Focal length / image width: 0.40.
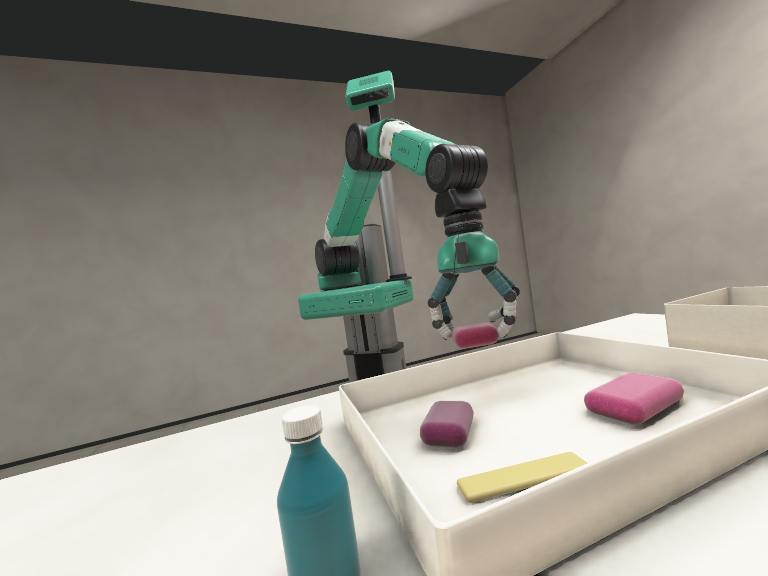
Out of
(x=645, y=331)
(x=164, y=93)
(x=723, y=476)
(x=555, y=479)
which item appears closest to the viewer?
(x=555, y=479)

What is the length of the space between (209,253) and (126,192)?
0.827 metres

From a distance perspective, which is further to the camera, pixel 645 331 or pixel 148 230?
pixel 148 230

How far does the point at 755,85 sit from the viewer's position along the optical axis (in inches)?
87.91

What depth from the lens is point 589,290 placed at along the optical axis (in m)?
3.576

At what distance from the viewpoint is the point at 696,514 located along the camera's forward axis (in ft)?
0.836

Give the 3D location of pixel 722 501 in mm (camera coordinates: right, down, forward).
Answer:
(275, 174, 263)

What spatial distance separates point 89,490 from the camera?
1.393 feet

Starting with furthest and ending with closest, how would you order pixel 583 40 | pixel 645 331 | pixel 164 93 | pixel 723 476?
pixel 583 40, pixel 164 93, pixel 645 331, pixel 723 476

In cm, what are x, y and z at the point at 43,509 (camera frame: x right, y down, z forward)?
(-41.6, 27.0, 39.6)

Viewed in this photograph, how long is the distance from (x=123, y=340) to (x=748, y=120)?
5.127 meters

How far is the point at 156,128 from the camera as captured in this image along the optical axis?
9.638 feet

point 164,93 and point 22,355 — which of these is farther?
point 164,93

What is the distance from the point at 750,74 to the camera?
224.7 cm

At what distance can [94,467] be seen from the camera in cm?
48.9

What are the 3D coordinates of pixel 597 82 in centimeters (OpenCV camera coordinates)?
(209.9, -202.0, 318.6)

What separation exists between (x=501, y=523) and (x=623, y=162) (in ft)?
12.618

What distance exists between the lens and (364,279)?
1130 mm

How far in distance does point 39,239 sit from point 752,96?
545.3 centimetres

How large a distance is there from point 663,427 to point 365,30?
3457 mm

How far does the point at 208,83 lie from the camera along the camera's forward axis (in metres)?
3.097

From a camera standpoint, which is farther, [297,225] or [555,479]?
[297,225]

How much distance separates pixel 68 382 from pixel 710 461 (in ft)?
12.462
